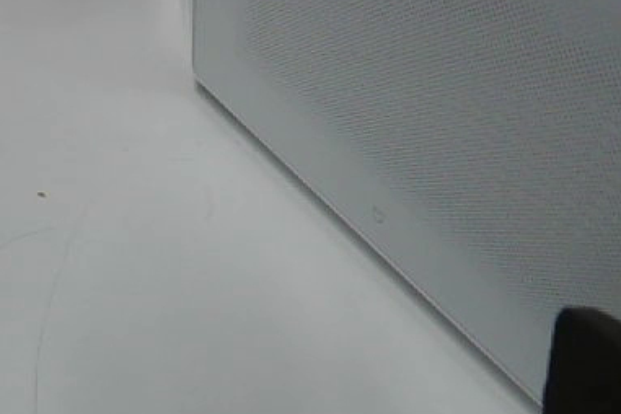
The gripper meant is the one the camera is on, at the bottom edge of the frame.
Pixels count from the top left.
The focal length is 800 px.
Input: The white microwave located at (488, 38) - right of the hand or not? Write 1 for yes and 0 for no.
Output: 1
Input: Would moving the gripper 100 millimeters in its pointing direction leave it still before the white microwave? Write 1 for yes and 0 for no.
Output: 1
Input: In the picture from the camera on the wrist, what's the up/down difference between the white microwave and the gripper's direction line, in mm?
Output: Should be 16 millimeters up.
